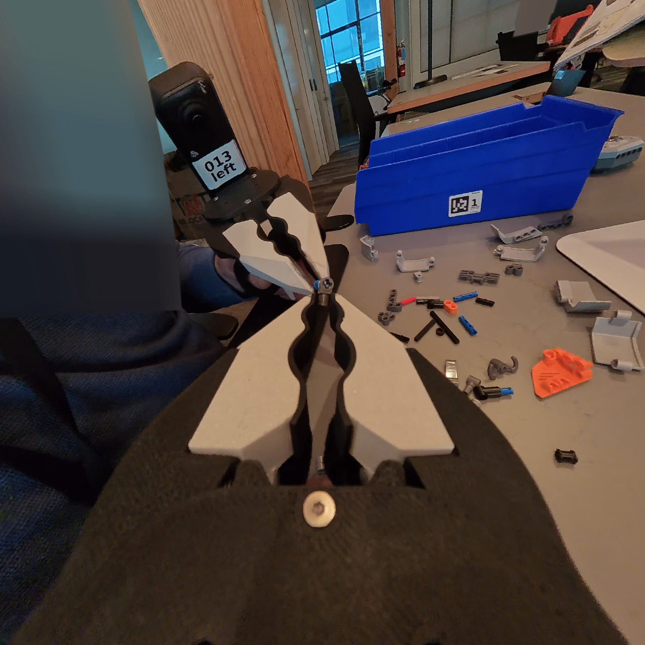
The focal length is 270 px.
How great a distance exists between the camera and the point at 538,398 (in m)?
0.19

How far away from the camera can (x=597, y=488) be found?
14.6 centimetres

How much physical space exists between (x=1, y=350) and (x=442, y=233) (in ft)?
1.51

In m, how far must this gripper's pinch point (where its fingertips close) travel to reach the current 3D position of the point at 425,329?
0.14

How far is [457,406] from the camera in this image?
0.07 m

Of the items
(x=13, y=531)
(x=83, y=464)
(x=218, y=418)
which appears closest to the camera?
(x=218, y=418)

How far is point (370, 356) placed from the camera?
9.1 cm

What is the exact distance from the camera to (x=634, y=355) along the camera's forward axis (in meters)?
0.19

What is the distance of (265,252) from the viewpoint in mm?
180

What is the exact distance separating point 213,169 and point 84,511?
27.0 cm

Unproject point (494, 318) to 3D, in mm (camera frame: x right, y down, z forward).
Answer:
(160, -3, 252)

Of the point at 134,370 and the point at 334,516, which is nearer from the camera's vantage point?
the point at 334,516

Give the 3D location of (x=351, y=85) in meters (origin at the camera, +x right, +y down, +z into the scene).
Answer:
(0.191, -1.580, 1.804)

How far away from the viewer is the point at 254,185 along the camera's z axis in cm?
23.3

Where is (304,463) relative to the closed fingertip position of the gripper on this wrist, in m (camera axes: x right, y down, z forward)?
(-0.013, 0.116, 0.042)

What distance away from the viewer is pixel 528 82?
54.85 inches

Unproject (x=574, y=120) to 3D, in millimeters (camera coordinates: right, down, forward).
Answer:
(334, -267, 359)

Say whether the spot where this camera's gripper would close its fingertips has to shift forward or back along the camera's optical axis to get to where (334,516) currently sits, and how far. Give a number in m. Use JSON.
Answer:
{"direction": "back", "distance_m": 0.103}

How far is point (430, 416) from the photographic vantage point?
71 mm

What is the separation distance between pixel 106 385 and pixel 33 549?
3.82 inches

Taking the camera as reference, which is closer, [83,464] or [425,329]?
[83,464]

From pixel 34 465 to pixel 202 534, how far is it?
20.2 cm

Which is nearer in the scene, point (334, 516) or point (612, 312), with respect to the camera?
point (334, 516)

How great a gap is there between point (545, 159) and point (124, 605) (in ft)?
1.53

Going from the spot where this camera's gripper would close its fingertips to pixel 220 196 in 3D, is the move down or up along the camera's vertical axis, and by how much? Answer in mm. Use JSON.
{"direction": "up", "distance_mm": 98}

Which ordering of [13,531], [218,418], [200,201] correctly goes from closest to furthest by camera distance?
[218,418], [13,531], [200,201]

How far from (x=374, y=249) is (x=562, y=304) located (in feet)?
0.77
